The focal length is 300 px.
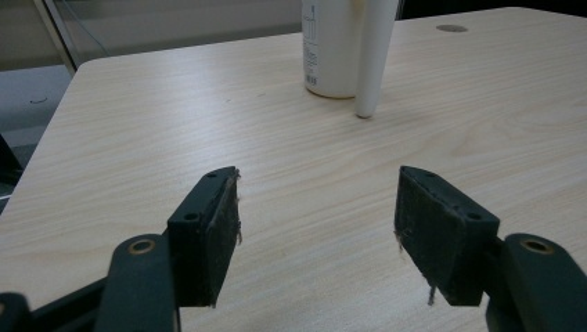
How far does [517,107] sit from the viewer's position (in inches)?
10.69

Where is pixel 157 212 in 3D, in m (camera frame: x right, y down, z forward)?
(-0.080, 0.027, 0.176)

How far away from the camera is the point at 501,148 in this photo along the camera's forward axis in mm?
221

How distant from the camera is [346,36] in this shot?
24.6 centimetres

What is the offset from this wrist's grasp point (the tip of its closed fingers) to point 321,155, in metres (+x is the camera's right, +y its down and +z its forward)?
(0.011, -0.015, 0.104)

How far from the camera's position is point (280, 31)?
1636mm

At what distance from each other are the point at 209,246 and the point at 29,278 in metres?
0.13

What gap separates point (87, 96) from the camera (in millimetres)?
310

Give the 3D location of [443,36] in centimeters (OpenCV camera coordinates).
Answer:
(23.1, -19.9, 45.9)

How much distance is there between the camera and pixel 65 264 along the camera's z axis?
0.490 ft

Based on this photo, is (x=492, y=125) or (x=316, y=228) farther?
(x=492, y=125)

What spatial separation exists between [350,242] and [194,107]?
0.20 m

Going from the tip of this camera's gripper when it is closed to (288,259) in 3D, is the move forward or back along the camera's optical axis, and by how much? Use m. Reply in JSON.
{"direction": "forward", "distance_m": 0.037}

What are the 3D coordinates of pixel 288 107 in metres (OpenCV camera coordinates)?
(-0.005, -0.055, 0.279)

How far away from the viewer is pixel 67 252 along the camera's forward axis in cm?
15.5

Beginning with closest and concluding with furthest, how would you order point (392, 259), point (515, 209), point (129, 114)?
1. point (392, 259)
2. point (515, 209)
3. point (129, 114)

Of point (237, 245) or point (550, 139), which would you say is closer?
point (237, 245)

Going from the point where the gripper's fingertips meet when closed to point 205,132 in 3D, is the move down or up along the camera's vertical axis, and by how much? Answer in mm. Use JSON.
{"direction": "up", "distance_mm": 36}

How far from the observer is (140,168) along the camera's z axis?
0.691ft

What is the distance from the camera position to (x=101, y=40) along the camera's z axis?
138.3 cm

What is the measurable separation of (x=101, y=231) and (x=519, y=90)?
14.84 inches

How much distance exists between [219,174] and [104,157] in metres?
0.17

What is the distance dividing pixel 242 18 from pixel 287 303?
64.60 inches

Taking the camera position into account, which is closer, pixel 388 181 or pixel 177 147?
pixel 388 181

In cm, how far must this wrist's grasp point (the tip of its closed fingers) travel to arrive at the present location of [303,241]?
5.5

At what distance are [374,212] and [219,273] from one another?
114 mm

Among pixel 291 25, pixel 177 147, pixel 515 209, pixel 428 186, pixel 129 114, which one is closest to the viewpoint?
pixel 428 186
